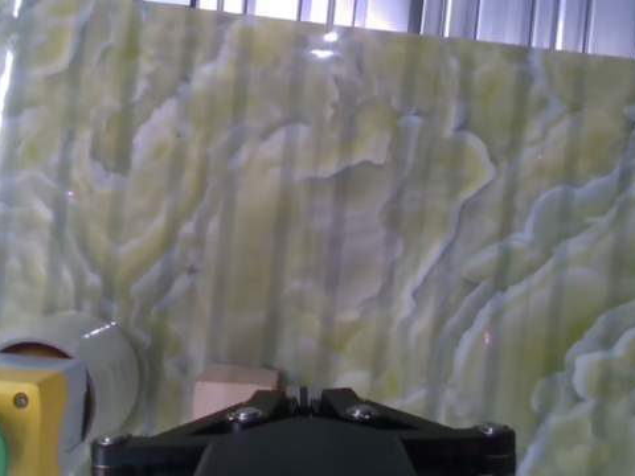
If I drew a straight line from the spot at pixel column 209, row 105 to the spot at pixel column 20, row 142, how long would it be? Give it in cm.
Somewhere around 14.0 cm.

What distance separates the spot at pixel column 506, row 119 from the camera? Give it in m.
Depth: 0.431 m.

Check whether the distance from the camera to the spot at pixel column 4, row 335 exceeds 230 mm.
yes

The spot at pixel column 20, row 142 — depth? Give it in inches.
Somewhere near 17.1 in.

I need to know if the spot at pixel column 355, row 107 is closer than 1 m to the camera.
yes

